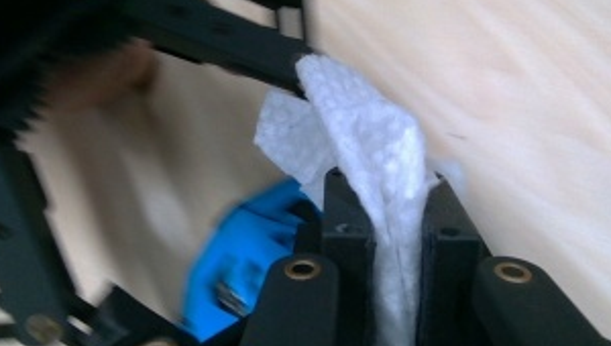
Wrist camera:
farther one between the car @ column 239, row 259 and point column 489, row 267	car @ column 239, row 259
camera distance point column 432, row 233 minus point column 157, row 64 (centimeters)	-12
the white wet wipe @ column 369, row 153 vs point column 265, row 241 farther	point column 265, row 241
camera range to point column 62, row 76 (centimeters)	13
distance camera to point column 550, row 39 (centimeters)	16
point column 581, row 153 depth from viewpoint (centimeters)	14
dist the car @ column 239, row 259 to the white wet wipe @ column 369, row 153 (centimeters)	5
